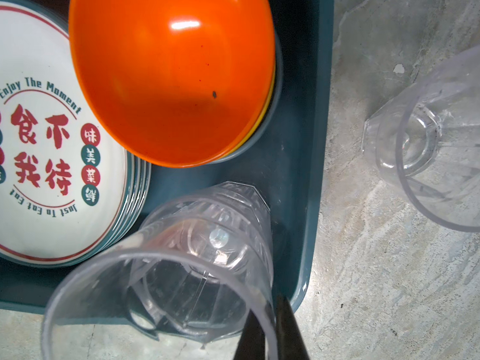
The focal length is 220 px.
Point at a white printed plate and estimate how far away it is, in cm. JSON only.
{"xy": [42, 179], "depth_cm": 19.5}
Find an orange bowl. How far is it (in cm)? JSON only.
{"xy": [173, 58], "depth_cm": 14.1}
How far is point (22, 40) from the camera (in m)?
0.166
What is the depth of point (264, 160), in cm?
20.0
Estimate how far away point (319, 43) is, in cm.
11.7
